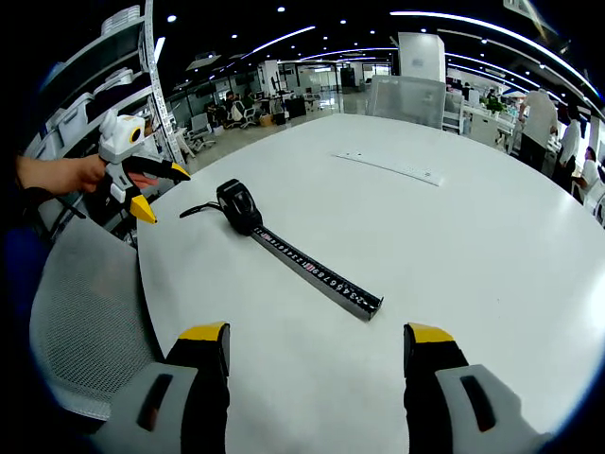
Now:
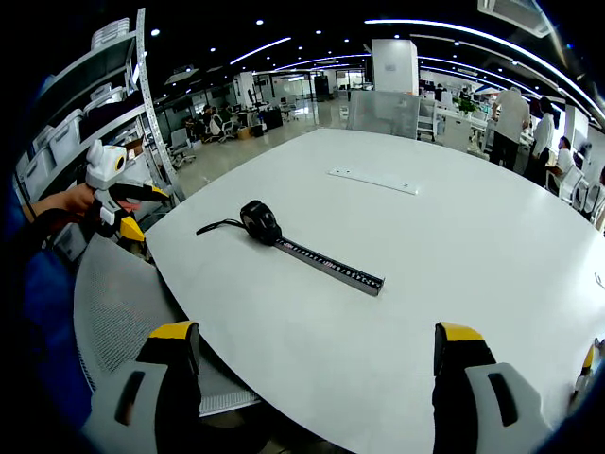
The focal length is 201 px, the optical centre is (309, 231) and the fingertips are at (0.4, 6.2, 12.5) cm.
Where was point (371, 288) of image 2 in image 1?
[363, 310]
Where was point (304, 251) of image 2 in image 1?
[283, 245]
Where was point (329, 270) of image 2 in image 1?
[309, 275]
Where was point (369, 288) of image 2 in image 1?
[359, 311]
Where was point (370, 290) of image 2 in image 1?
[360, 313]
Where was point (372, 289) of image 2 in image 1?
[364, 313]
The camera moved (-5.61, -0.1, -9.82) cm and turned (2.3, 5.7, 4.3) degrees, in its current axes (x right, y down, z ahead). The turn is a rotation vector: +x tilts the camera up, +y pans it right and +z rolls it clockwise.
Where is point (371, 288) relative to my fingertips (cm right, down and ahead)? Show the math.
Match in image 1: (363, 310)
Lens distortion: small
Without the rotation = (363, 310) rotated by (-2.3, -5.7, -4.3) degrees = (349, 314)
Parallax in y = 314 - 288 = 26 px
Pixels from centre = 314 - 231 = 83 px
Depth = (focal length * move down - pixels from centre * move ahead) / parallax = (201 * (-0.1) - 83 * (-9.82)) / 26 = (-20.1 - (-815.06)) / 26 = 794.96 / 26 = 30.6 cm
Right of the camera ~ 10.1 cm
Down from the camera ~ 9.1 cm
Offset = (right, down, depth) - fingertips = (10.1, 9.1, 30.6) - (0.4, 6.2, 12.5) = (9.7, 2.9, 18.1) cm
If I closed now, would that point be between the fingertips? no
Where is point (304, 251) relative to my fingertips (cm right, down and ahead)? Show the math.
Match in image 1: (283, 245)
Lens distortion: small
Without the rotation = (283, 245) rotated by (-2.3, -5.7, -4.3) degrees = (264, 256)
Parallax in x = 264 - 304 = -40 px
Pixels from centre = 264 - 309 = -45 px
Depth = (focal length * move right - pixels from centre * move ahead) / parallax = (201 * (-5.61) - (-45) * (-9.82)) / (-40) = (-1127.61 - 441.9) / (-40) = -1569.51 / (-40) = 39.2 cm
Right of the camera = (x - centre x) * depth / focal length = (304 - 309) * 39.2 / 201 = -1.0 cm
Down from the camera = (y - centre y) * depth / focal length = (251 - 231) * 39.2 / 201 = 3.9 cm
Offset = (right, down, depth) - fingertips = (-1.0, 3.9, 39.2) - (0.4, 6.2, 12.5) = (-1.4, -2.3, 26.7) cm
If I closed now, would that point be between the fingertips? no
